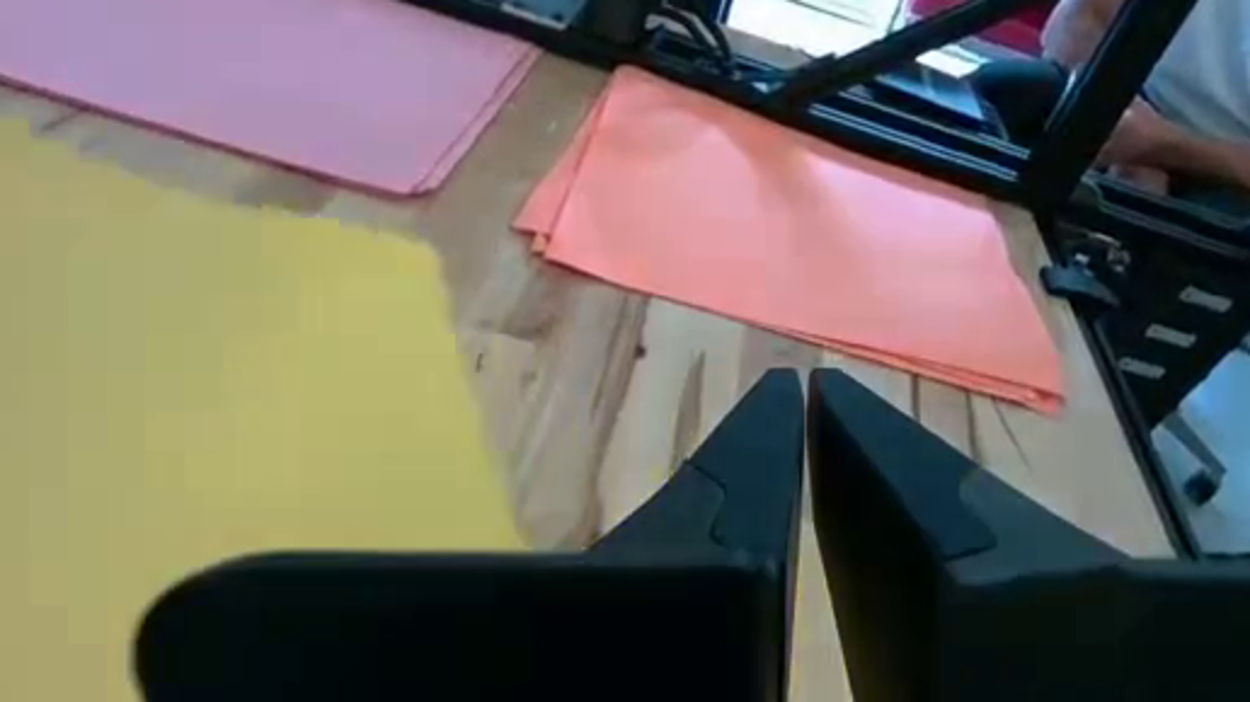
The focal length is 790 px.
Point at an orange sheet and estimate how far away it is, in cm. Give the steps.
Location: (696, 204)
Edges: (564, 153), (1047, 335)
Apparent span = √((1047 − 564)² + (335 − 153)²) = 516 px
Actual span ≈ 32.9 cm
Depth = focal length × actual span / apparent span = 790 × 32.9 / 516 = 50.4 cm
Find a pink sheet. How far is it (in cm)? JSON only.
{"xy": [127, 15], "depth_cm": 46.7}
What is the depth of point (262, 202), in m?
0.39
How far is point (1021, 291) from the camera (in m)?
0.53
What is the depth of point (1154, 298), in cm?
66.2
